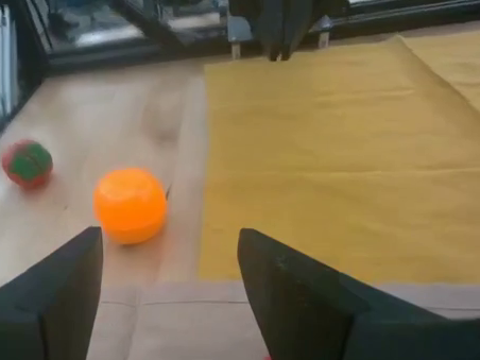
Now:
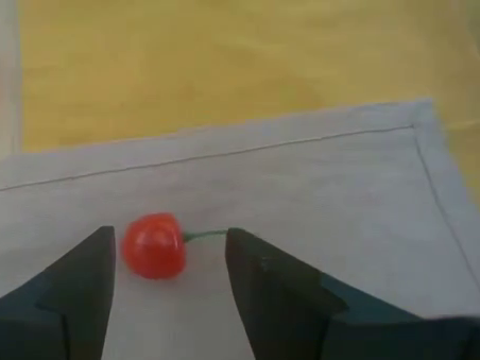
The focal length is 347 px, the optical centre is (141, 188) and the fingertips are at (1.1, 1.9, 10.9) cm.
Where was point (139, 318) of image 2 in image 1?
out of view
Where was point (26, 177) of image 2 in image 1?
[196, 296]
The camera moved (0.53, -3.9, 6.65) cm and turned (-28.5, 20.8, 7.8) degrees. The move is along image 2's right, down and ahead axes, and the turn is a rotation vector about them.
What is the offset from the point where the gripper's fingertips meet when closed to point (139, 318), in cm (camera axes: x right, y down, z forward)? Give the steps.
Match in image 1: out of view, so can't triangulate
Estimated depth ≈ 14.1 cm
Right of the camera = (x - centre x) × depth / focal length = (139 - 141) × 14.1 / 347 = -0.1 cm
Down from the camera = (y - centre y) × depth / focal length = (318 - 188) × 14.1 / 347 = 5.3 cm
From the fingertips = (right, down, depth) - fingertips = (-0.1, 5.3, 14.1) - (1.1, 1.9, 10.9) = (-1.2, 3.4, 3.2) cm
Would closing now pinch that exact spot? no
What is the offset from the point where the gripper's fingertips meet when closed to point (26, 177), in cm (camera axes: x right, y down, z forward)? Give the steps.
Match in image 1: (196, 296)
Lens distortion: small
Corrected for the turn = (196, 296) rotated by (28.5, -20.8, -7.8) degrees = (68, 118)
Parallax in y = 118 - 177 = -59 px
Pixels from centre = 118 - 188 = -70 px
Depth = (focal length × move down - pixels from centre × move ahead) / parallax = (347 × (-3.9) - (-70) × 6.65) / (-59) = (-1353.3 - (-465.5)) / (-59) = -887.8 / (-59) = 15.0 cm
Right of the camera = (x - centre x) × depth / focal length = (26 - 141) × 15.0 / 347 = -5.0 cm
Down from the camera = (y - centre y) × depth / focal length = (177 - 188) × 15.0 / 347 = -0.5 cm
From the fingertips = (right, down, depth) - fingertips = (-5.0, -0.5, 15.0) - (1.1, 1.9, 10.9) = (-6.1, -2.4, 4.1) cm
Would closing now pinch that exact spot? no
